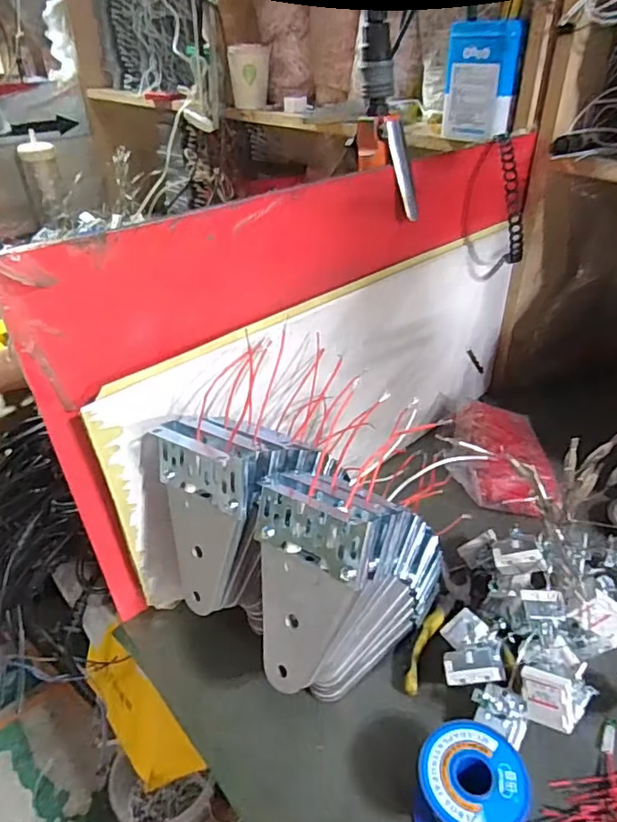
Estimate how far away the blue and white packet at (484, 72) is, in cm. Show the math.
Edges: (489, 20), (474, 141)
True span ≈ 13.2 cm
Span in the image = √((489 - 474)² + (141 - 20)²) = 122 px
Focal length ≈ 560 px
Distance from the camera = focal length × true span / span in the image = 560 × 13.2 / 122 = 60.6 cm
